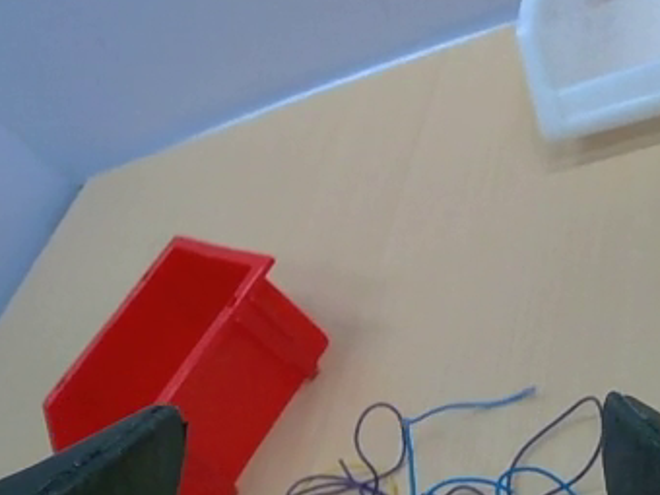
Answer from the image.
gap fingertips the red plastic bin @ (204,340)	302 mm
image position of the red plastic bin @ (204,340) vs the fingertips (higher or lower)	higher
